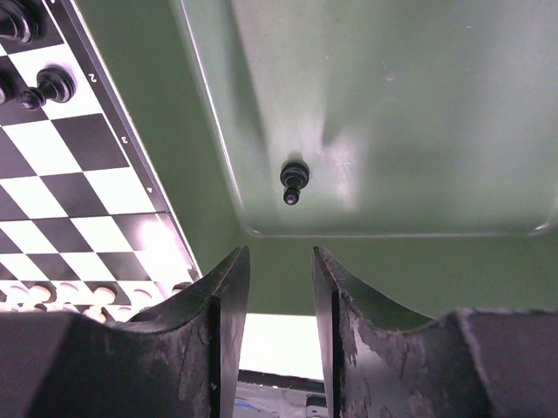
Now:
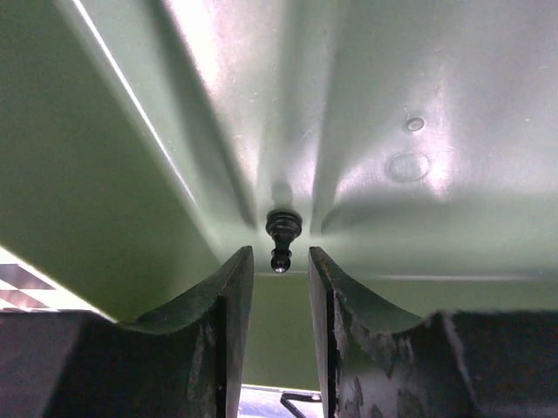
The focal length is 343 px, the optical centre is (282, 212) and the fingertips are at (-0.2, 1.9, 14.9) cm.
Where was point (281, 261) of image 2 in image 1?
[292, 195]
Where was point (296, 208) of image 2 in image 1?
[304, 159]
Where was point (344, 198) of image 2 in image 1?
[343, 152]
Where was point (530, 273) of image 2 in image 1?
[500, 228]
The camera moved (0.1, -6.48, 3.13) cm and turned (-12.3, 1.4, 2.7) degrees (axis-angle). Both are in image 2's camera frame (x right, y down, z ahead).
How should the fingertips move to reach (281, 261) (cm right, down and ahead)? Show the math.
In image 1: (292, 195)
Lens distortion: small
Without the rotation = (292, 195) rotated by (12.3, -1.4, -2.7) degrees = (281, 119)
Shift in y = 119 - 261 = -142 px
Pixels from centre = 119 - 212 = -93 px
Depth = (focal length · move down - pixels from centre · move ahead) / shift = (343 · (-6.48) - (-93) · 3.13) / (-142) = (-2222.64 - (-291.09)) / (-142) = -1931.55 / (-142) = 13.6 cm
Right of the camera = (x - centre x) · depth / focal length = (281 - 282) · 13.6 / 343 = 0.0 cm
Down from the camera = (y - centre y) · depth / focal length = (261 - 212) · 13.6 / 343 = 1.9 cm
Offset = (right, down, depth) - fingertips = (0.0, 1.9, 13.6) - (-0.2, 1.9, 14.9) = (0.2, 0.0, -1.3) cm
Would closing now pinch that exact spot? maybe
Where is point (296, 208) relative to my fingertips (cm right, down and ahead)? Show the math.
In image 1: (304, 159)
Lens distortion: small
Without the rotation = (304, 159) rotated by (12.3, -1.4, -2.7) degrees = (292, 79)
Shift in y = 79 - 208 = -129 px
Pixels from centre = 79 - 212 = -133 px
Depth = (focal length · move down - pixels from centre · move ahead) / shift = (343 · (-6.48) - (-133) · 3.13) / (-129) = (-2222.64 - (-416.29)) / (-129) = -1806.35 / (-129) = 14.0 cm
Right of the camera = (x - centre x) · depth / focal length = (296 - 282) · 14.0 / 343 = 0.6 cm
Down from the camera = (y - centre y) · depth / focal length = (208 - 212) · 14.0 / 343 = -0.2 cm
Offset = (right, down, depth) - fingertips = (0.6, -0.2, 14.0) - (-0.2, 1.9, 14.9) = (0.8, -2.1, -0.9) cm
Would closing now pinch that exact spot? no
